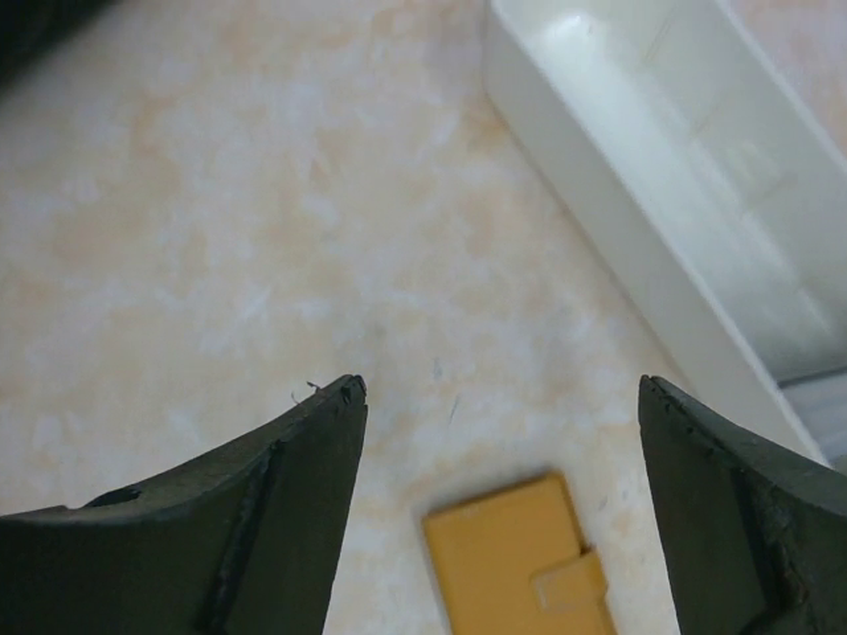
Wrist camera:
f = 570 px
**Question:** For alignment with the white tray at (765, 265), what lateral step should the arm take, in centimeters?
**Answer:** 15.9 centimeters to the right

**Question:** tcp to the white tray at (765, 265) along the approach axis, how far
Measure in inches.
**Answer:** 6.5 inches

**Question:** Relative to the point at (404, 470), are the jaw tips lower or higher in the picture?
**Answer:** higher

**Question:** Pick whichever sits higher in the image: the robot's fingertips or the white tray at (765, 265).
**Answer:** the white tray at (765, 265)

